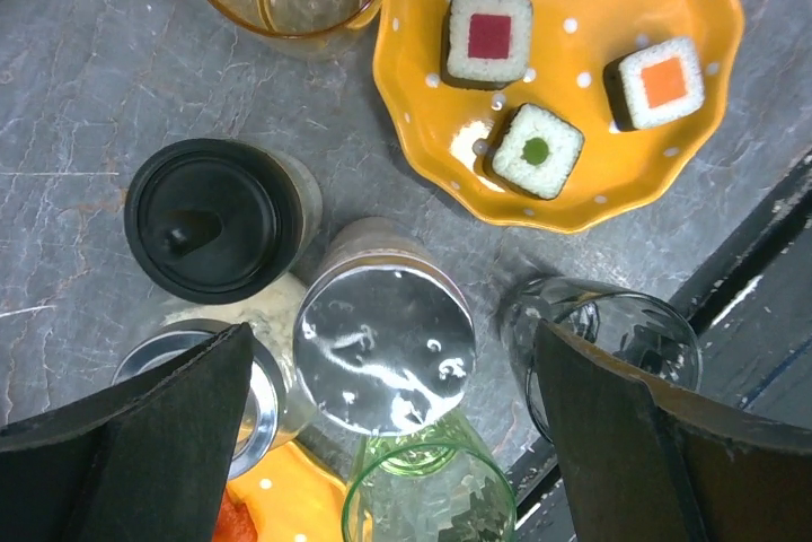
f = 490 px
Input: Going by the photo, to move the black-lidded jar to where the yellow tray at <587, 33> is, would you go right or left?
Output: Right
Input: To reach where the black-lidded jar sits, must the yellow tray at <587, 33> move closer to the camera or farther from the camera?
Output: Closer
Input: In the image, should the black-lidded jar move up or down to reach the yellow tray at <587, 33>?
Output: Up
